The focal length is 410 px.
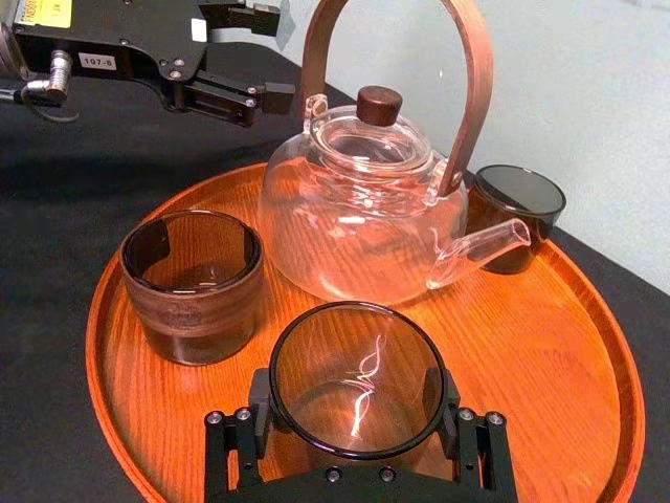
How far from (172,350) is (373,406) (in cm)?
10.7

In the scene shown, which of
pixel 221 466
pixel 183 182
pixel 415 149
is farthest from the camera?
pixel 183 182

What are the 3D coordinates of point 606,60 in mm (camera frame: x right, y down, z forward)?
(218, -160, 331)

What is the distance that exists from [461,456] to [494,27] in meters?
0.406

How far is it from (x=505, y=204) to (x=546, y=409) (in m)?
0.138

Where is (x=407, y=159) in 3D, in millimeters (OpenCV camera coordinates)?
(42, -58, 245)

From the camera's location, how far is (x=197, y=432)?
0.199 m

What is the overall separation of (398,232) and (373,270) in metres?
0.028

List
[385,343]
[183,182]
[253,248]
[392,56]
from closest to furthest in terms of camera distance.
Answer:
[385,343] < [253,248] < [183,182] < [392,56]

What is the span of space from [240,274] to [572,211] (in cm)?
33.4

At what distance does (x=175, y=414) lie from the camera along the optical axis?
0.667 ft

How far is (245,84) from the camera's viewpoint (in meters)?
0.244

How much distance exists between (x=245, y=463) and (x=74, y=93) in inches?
19.94

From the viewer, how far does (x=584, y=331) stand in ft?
0.928

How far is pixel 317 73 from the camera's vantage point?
27.6 centimetres

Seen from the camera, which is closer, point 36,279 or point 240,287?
point 240,287

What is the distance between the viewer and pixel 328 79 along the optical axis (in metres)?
0.640

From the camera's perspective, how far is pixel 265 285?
0.279 meters

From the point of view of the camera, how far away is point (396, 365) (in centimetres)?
19.0

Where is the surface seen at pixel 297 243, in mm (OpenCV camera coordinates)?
(-24, -9, 255)

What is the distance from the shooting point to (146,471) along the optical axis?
7.16 inches

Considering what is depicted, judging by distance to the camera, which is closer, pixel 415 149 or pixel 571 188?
pixel 415 149
